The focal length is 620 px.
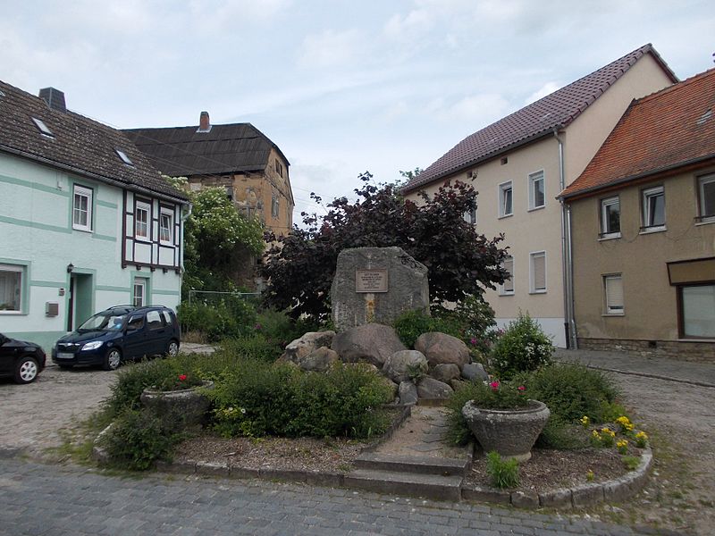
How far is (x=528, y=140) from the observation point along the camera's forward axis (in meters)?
22.5

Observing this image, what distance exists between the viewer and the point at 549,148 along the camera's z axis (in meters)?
21.9

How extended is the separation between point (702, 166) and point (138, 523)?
16.4m

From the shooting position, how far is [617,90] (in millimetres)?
22266

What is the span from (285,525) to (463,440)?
2.30 metres

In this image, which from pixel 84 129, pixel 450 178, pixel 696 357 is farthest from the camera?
pixel 450 178

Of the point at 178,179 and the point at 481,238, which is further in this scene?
the point at 178,179

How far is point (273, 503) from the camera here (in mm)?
5238

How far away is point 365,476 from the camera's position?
5.63 metres

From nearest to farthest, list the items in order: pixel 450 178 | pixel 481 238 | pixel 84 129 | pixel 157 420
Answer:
pixel 157 420
pixel 481 238
pixel 84 129
pixel 450 178

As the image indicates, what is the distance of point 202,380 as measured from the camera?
7.50 metres

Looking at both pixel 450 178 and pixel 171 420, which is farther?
pixel 450 178

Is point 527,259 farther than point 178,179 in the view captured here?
No

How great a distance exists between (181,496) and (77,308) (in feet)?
52.3

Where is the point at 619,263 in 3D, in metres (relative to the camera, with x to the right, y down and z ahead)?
(7.96, -0.12, 18.80)

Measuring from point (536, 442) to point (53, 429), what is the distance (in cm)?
606

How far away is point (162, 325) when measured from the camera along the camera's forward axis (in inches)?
669

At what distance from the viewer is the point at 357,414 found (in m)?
6.79

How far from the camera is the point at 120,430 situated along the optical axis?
21.0 ft

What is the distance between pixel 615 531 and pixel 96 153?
20682 mm

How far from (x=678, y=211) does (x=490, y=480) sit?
560 inches

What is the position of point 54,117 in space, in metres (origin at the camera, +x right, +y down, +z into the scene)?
(-10.23, -5.09, 20.95)

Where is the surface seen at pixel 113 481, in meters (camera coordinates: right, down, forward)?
(-2.34, 2.05, 5.92)
